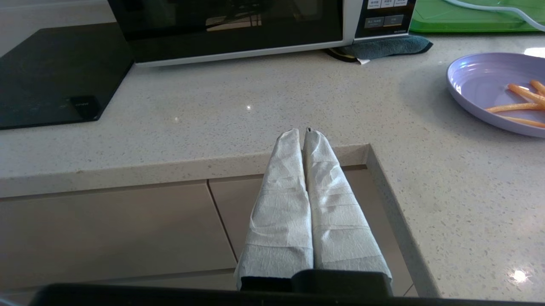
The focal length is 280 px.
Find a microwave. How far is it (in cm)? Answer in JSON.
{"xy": [229, 29], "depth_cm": 44.5}
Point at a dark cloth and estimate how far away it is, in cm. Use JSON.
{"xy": [382, 46], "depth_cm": 47.9}
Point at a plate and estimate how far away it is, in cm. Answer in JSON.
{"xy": [498, 91], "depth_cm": 38.7}
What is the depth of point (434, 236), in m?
0.248
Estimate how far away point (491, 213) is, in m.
0.260
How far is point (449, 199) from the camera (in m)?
0.274
